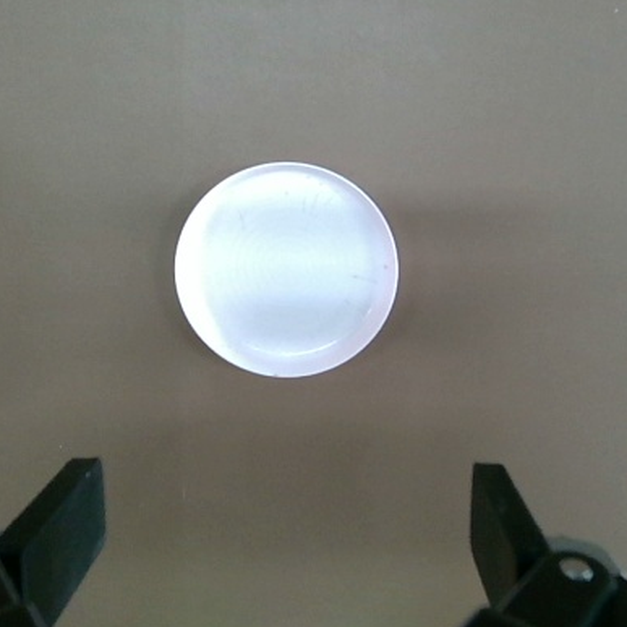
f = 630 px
[request] In the gripper's frame, what's the up/down move from the current aim to the plate at (285, 253)? Report lengths in metres.
[reply] 0.013 metres up.
[request] Relative to the hand, does the plate at (285, 253) fall on the left or right?
[reply] Left.
[request] What is the forward (approach-axis) distance from the jaw tips to the plate at (285, 253)? Report lengths in metres.
[reply] 0.374 metres.
